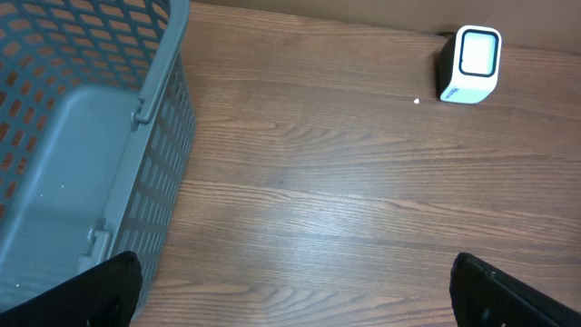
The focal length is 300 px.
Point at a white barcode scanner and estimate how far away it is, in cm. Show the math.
Pixel: (468, 62)
Opposite edges: (465, 102), (472, 25)
Apparent size = sqrt((472 - 465)^2 + (102 - 25)^2) = 77 px
Actual size ≈ 14.1 cm
Depth = focal length * actual size / apparent size = 300 * 14.1 / 77 = 54.9 cm
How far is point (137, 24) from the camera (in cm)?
35.8
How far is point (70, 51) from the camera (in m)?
0.44
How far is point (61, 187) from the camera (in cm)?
48.6
